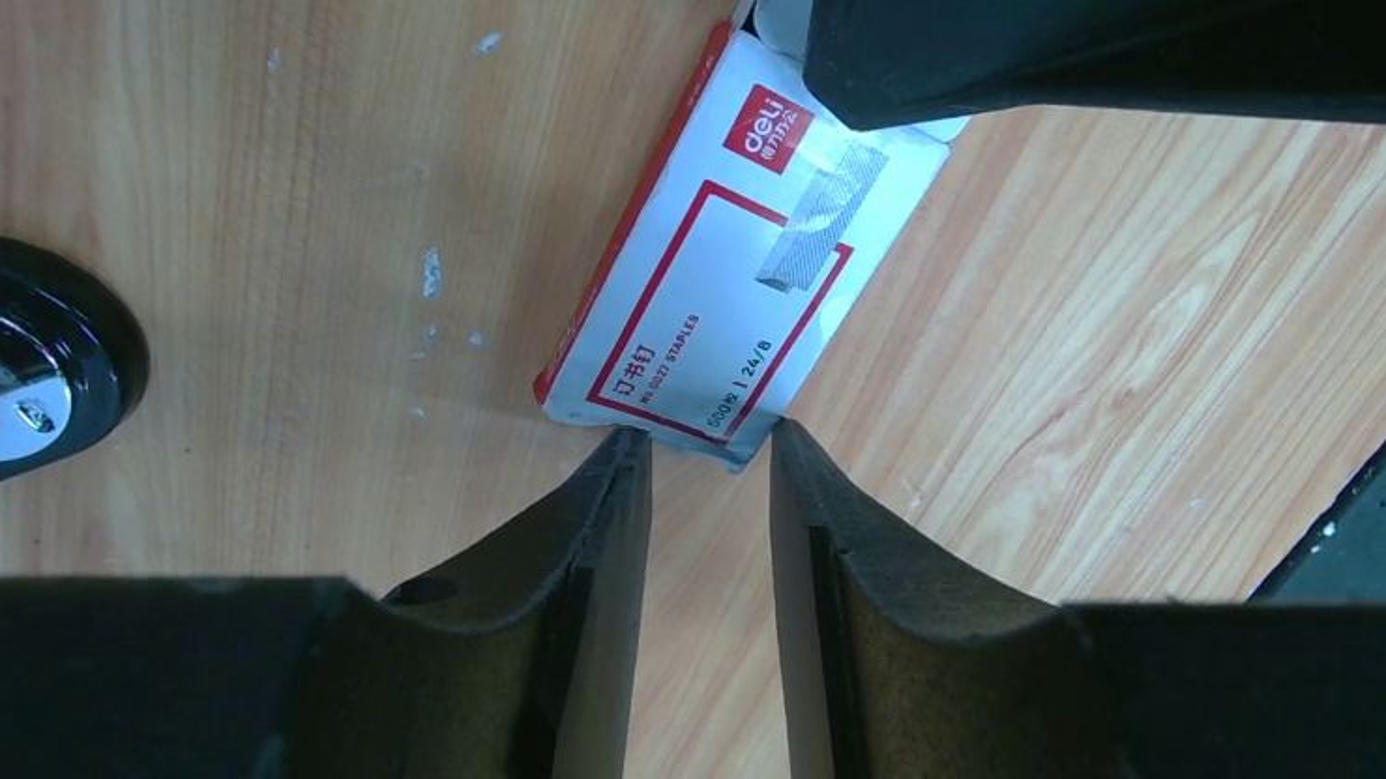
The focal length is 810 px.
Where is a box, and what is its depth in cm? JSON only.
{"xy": [776, 197], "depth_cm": 12.1}
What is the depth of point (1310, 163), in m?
0.14
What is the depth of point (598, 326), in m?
0.13
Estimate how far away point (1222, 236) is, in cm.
15.1
